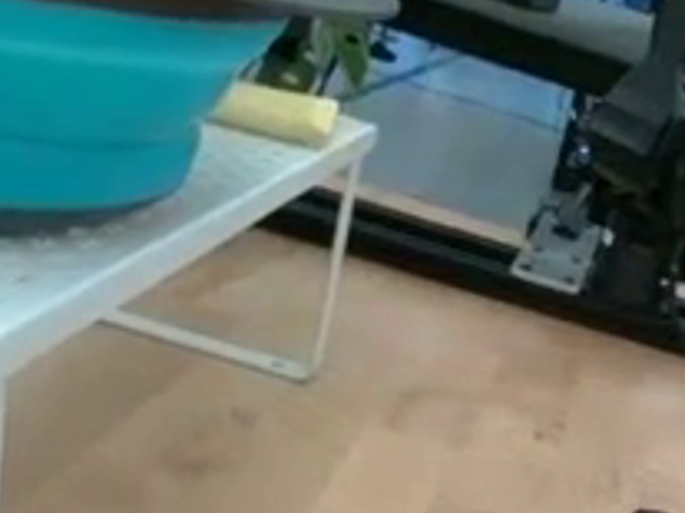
Roughly how far is pixel <143, 484> from pixel <676, 455> in the actual scene (metres)? -> 0.288 metres
For pixel <38, 31> and pixel <676, 455>, whose distance to the camera is larger? -> Pixel <676, 455>
What's the depth of pixel <143, 484> in this frame (metres)? -> 0.464 metres
Quick one: depth of pixel <335, 276> (metres)? -> 0.569 metres
So how far is pixel <335, 276> from pixel <663, 408> (metres)? -> 0.223 metres
How far away does pixel <51, 269> sit from the point where this was shot (metres)? -> 0.294 metres
Pixel <213, 177> is how far from the camera (metres)? -> 0.398 metres
Please tell me the depth of pixel <663, 408> as seen from the camera. (in metres) -> 0.636 metres
